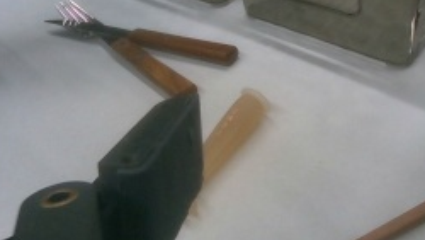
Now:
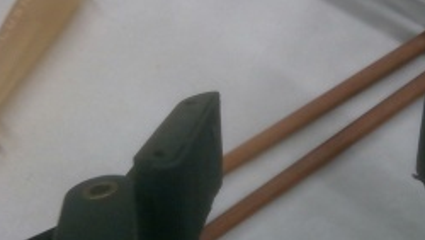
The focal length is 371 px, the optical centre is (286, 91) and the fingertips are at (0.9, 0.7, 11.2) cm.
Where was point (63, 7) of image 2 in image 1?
[253, 119]
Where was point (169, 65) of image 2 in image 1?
[327, 161]
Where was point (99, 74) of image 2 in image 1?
[274, 165]
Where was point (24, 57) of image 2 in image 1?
[228, 147]
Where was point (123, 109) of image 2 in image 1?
[292, 191]
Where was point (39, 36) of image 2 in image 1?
[239, 135]
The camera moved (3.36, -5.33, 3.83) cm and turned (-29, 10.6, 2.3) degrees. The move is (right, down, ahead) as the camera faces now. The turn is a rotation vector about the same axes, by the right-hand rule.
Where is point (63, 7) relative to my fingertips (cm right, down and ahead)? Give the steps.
In image 1: (253, 119)
Lens distortion: small
Corrected for the turn = (253, 119) rotated by (29, -10.6, -2.3) degrees = (171, -80)
Disparity in x = 171 − 63 = 108 px
Pixels from centre = 171 − 286 = -115 px
Depth = (focal length × move right − pixels from centre × move ahead) / disparity = (371 × 3.36 − (-115) × 3.83) / 108 = (1246.56 − (-440.45)) / 108 = 1687.01 / 108 = 15.6 cm
Right of the camera = (x − centre x) × depth / focal length = (63 − 286) × 15.6 / 371 = -9.4 cm
Down from the camera = (y − centre y) × depth / focal length = (7 − 91) × 15.6 / 371 = -3.5 cm
Offset = (right, down, depth) − fingertips = (-9.4, -3.5, 15.6) − (0.9, 0.7, 11.2) = (-10.3, -4.2, 4.4) cm
Is that point where the fingertips would close? no
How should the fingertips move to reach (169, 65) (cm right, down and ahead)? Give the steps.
In image 1: (327, 161)
Lens distortion: small
Corrected for the turn = (327, 161) rotated by (29, -10.6, -2.3) degrees = (256, -33)
Disparity in y = -33 − 65 = -98 px
Pixels from centre = -33 − 91 = -124 px
Depth = (focal length × move down − pixels from centre × move ahead) / disparity = (371 × (-5.33) − (-124) × 3.83) / (-98) = (-1977.43 − (-474.92)) / (-98) = -1502.51 / (-98) = 15.3 cm
Right of the camera = (x − centre x) × depth / focal length = (169 − 286) × 15.3 / 371 = -4.8 cm
Down from the camera = (y − centre y) × depth / focal length = (65 − 91) × 15.3 / 371 = -1.1 cm
Offset = (right, down, depth) − fingertips = (-4.8, -1.1, 15.3) − (0.9, 0.7, 11.2) = (-5.7, -1.8, 4.1) cm
Is that point where the fingertips would close? no
